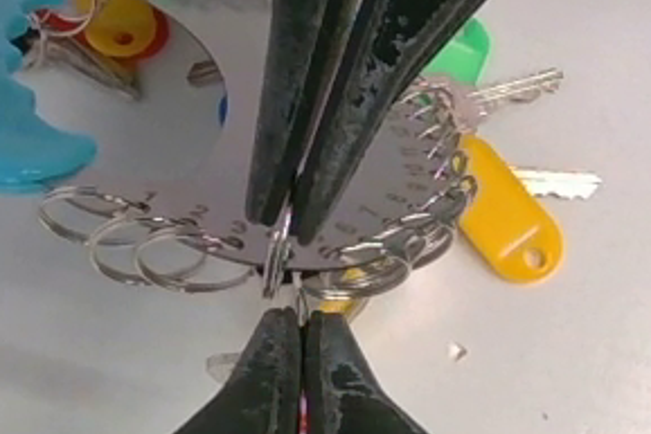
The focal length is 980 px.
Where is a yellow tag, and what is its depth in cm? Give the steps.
Pixel: (505, 225)
Edges: (469, 239), (526, 191)
Apparent size = √((526 − 469)² + (239 − 191)²) = 75 px
Actual size ≈ 2.1 cm
Distance from the camera = focal length × actual size / apparent size = 980 × 2.1 / 75 = 27.4 cm
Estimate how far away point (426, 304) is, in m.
0.267
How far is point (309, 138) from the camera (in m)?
0.150
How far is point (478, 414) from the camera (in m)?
0.255
